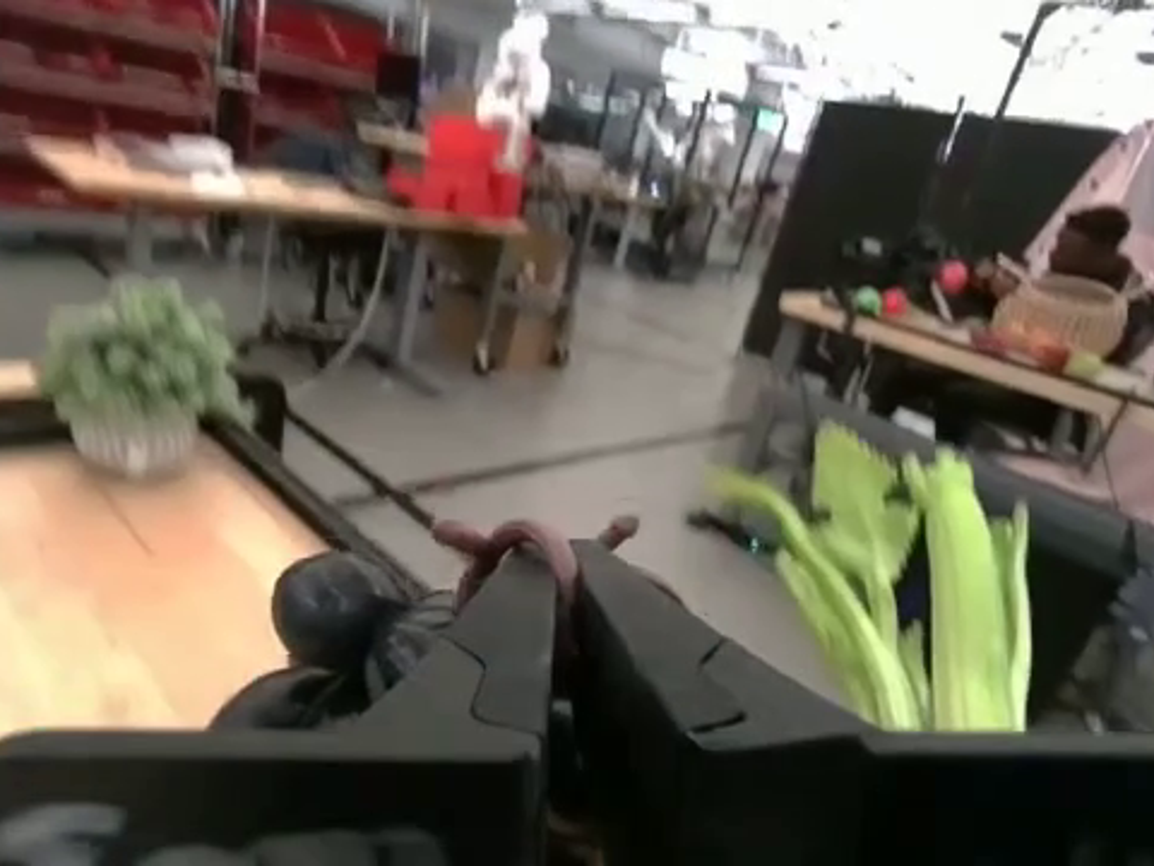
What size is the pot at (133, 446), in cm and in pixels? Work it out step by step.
Physical size ≈ 8.3 cm
Opposite edges: (78, 447), (193, 447)
Size in pixels = 193 − 78 = 115 px
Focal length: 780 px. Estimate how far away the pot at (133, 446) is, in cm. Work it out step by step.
Depth = focal length × physical size / size in pixels = 780 × 8.3 / 115 = 56.3 cm
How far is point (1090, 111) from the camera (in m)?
3.312
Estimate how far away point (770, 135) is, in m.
5.056
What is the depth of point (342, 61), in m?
4.166
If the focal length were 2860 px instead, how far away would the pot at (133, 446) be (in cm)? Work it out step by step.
Depth = focal length × physical size / size in pixels = 2860 × 8.3 / 115 = 206.4 cm
